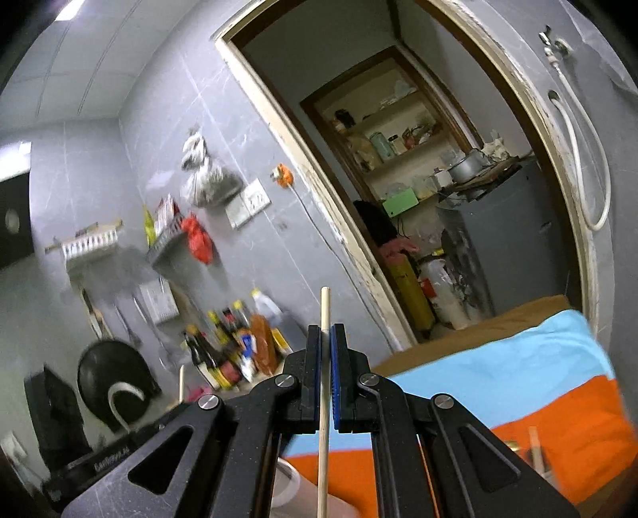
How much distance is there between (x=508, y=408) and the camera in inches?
8.03

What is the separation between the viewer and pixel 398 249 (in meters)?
1.624

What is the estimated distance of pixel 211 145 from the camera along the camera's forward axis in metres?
0.722

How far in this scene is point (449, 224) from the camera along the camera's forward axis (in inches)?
45.18

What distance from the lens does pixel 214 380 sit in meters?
0.788

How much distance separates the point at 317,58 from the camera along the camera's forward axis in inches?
58.20

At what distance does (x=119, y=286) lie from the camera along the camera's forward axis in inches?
28.71

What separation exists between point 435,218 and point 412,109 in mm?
906

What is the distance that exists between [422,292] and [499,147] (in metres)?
1.040

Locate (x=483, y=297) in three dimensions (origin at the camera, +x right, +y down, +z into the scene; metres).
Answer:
(0.965, 0.173, 1.217)

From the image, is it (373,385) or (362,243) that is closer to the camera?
(373,385)

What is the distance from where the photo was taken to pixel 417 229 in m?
1.786

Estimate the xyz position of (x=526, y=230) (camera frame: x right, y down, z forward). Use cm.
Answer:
(88.3, -16.4, 76.3)

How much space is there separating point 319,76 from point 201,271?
1.778 metres

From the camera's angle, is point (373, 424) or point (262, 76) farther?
point (262, 76)

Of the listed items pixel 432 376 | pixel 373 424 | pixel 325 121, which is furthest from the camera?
pixel 325 121

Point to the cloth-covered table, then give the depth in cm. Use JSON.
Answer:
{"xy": [518, 358], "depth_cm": 25.2}

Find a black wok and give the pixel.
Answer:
[111, 382]

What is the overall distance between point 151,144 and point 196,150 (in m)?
0.452
